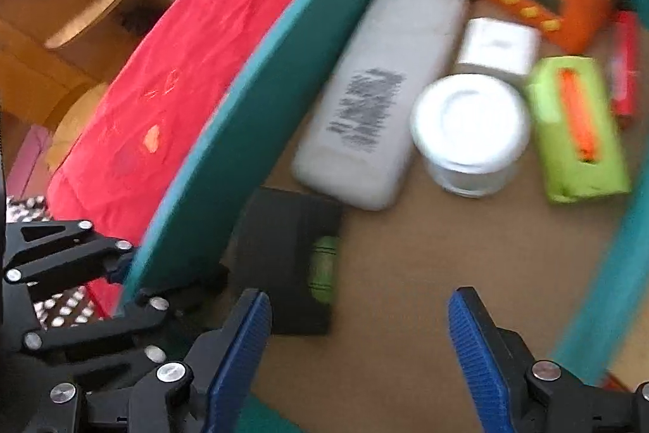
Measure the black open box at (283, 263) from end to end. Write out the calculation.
Actual span ≈ 6.3 cm
Opposite edges: (274, 334), (293, 191)
Span in the image = √((293 − 274)² + (334 − 191)²) = 144 px
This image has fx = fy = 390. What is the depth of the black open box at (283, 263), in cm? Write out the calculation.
Depth = focal length × actual span ÷ span in the image = 390 × 6.3 ÷ 144 = 17.1 cm
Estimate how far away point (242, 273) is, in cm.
15.3
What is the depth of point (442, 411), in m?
0.158
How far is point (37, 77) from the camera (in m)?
1.156
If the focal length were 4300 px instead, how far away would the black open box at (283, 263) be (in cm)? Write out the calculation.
Depth = focal length × actual span ÷ span in the image = 4300 × 6.3 ÷ 144 = 188.1 cm
